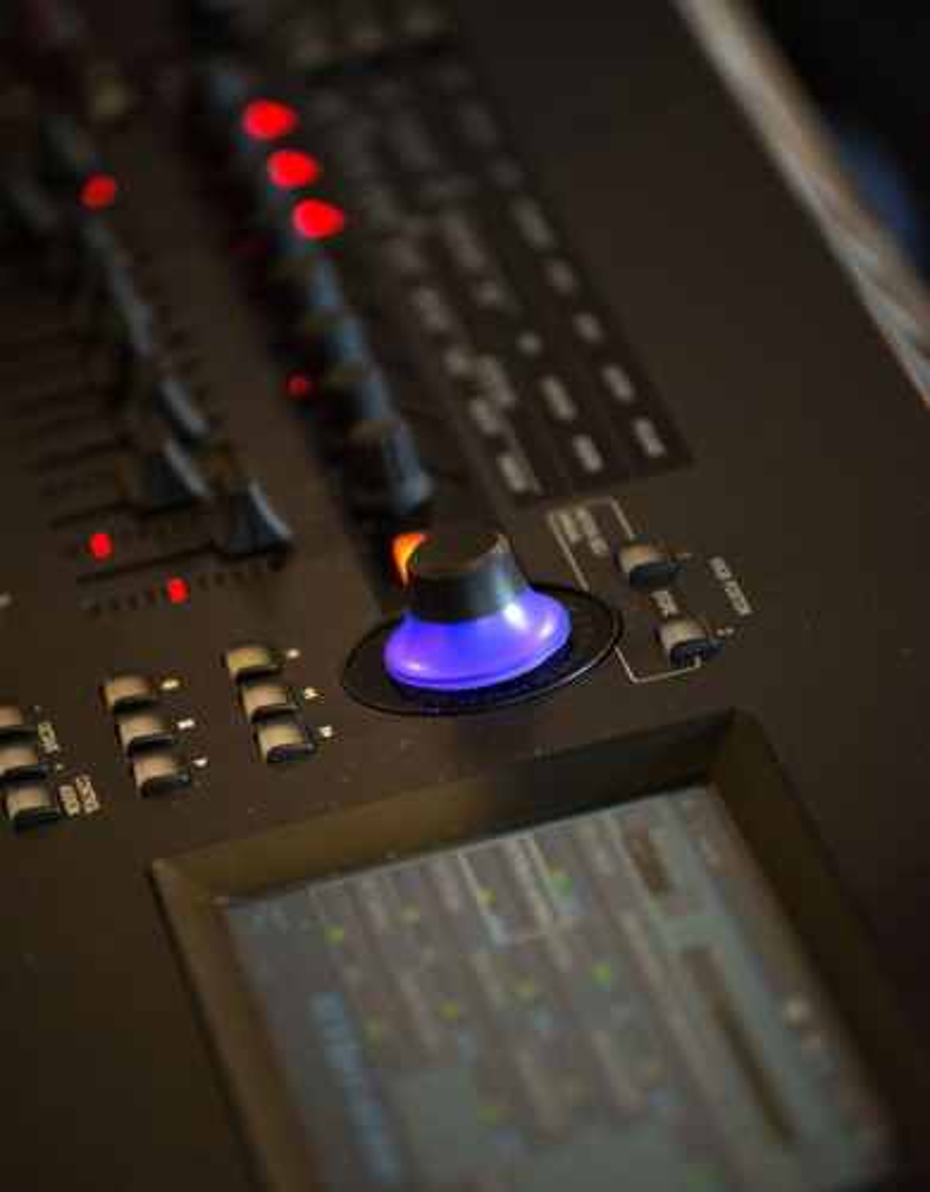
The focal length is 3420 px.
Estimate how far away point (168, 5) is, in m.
1.163
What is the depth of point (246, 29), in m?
1.130
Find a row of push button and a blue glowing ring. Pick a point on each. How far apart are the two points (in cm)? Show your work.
Row of push button: at (673, 618), depth ≈ 81.6 cm
Blue glowing ring: at (478, 644), depth ≈ 80.7 cm
Offset across the image ≈ 4.7 cm
Depth offset = 81.6 - 80.7 = 0.9 cm
Total distance = √(offset across the image² + depth offset²) = √(4.7² + 0.9²) = 4.8 cm
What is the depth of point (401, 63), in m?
1.104
